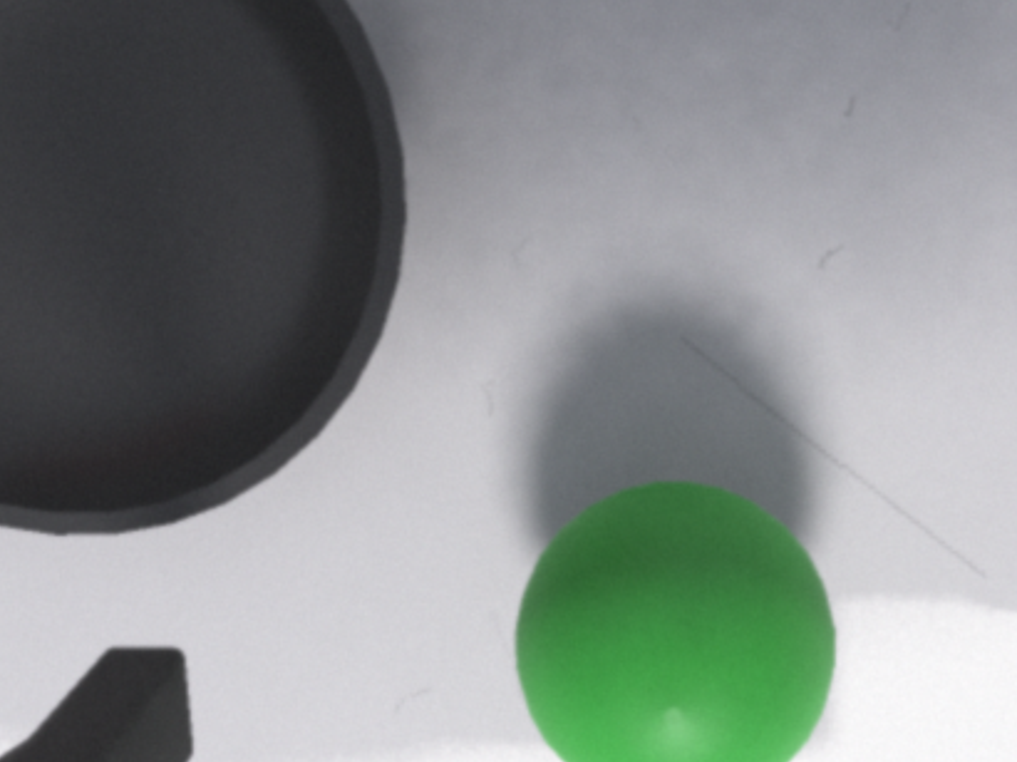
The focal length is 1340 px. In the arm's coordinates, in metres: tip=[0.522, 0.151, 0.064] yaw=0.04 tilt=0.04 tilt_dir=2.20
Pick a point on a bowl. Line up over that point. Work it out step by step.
Bowl: pixel (100, 204)
Spot straight below the gripper: (666, 579)
Error right in the image ≈ -0.074 m
Error up in the image ≈ 0.053 m
Image right, in the arm's axes = (cos(yaw), sin(yaw)) = (cos(0.04), sin(0.04)) = (0.999, 0.040)
Image up, in the arm's axes = (-sin(yaw), cos(yaw)) = (-0.040, 0.999)
Move = error right × image right + error up × image up = -0.074 × (0.999, 0.040) + 0.053 × (-0.040, 0.999) = (-0.076, 0.050) m
Target = tip + move = (0.522, 0.151) + (-0.076, 0.050) = (0.446, 0.201) m
Distance to move = √((-0.076)² + 0.050²) = 0.091 m
Lined up to begin with (within 0.02 m)? 0.091 ≥ 0.02, so no
